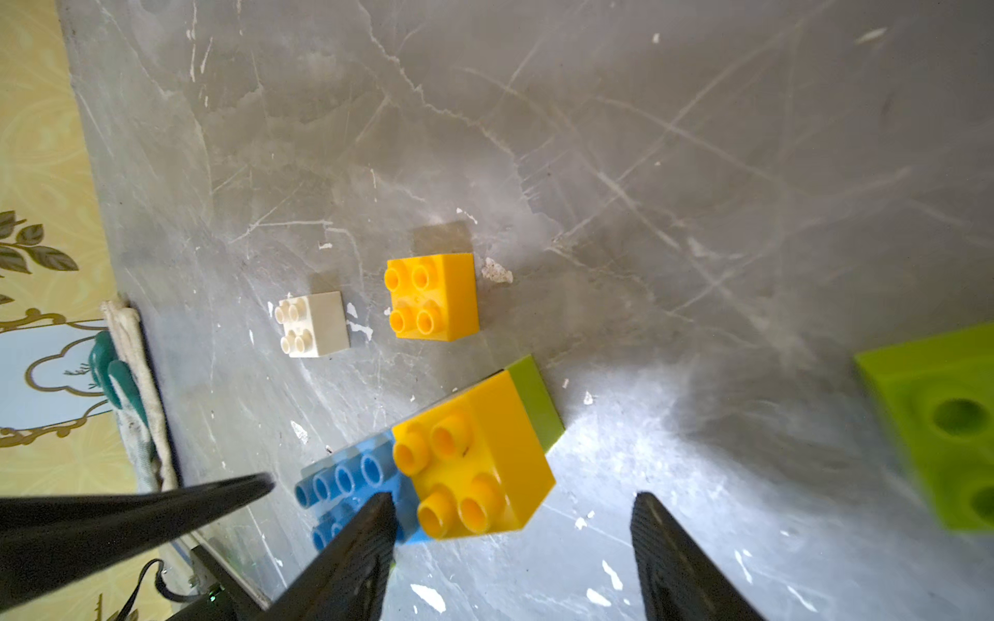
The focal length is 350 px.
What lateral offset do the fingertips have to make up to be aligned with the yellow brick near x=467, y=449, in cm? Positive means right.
-1.2

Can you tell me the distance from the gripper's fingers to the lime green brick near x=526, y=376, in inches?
1.7

